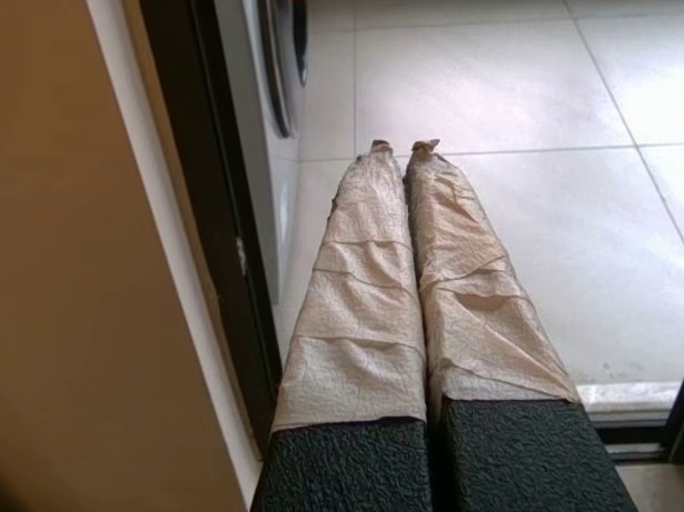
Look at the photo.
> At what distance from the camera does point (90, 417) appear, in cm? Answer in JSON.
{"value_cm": 75.8}
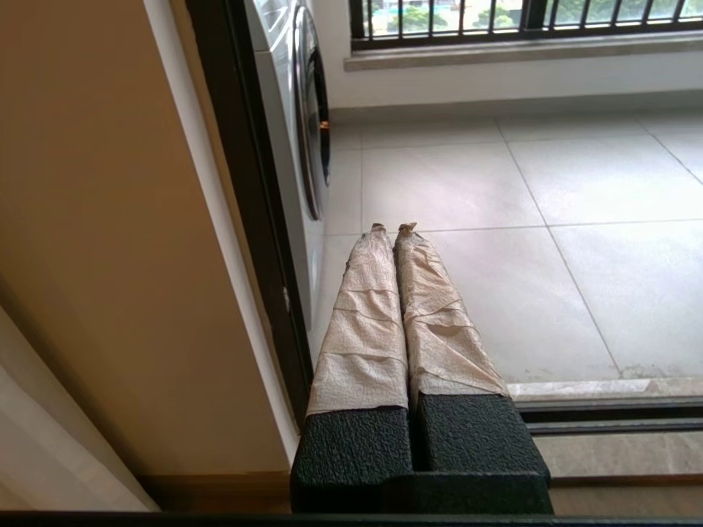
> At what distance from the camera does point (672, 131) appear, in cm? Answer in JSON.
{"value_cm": 202.7}
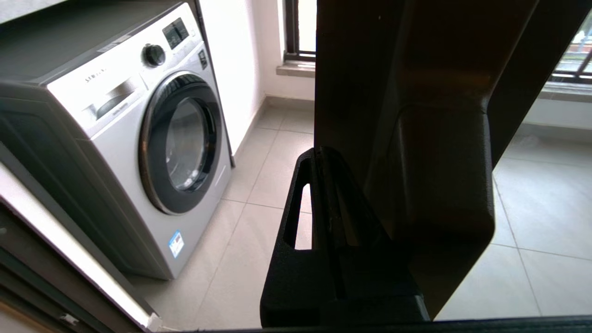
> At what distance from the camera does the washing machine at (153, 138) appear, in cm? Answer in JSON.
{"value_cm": 84.8}
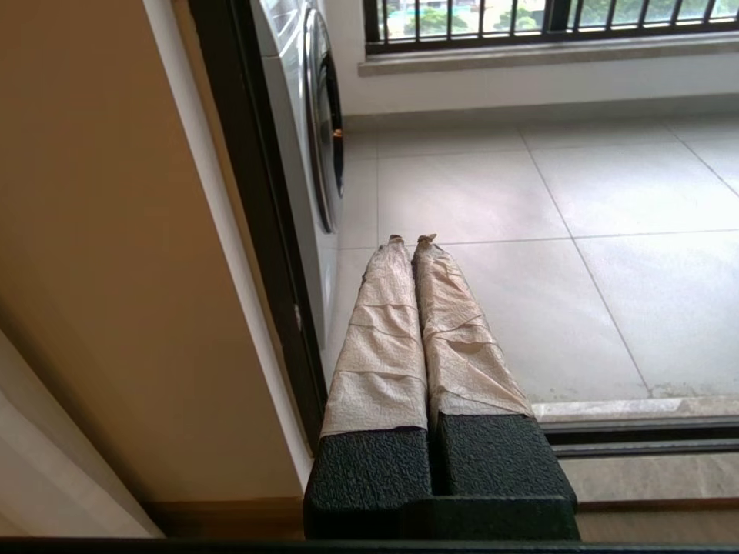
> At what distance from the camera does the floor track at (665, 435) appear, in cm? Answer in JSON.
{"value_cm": 102.4}
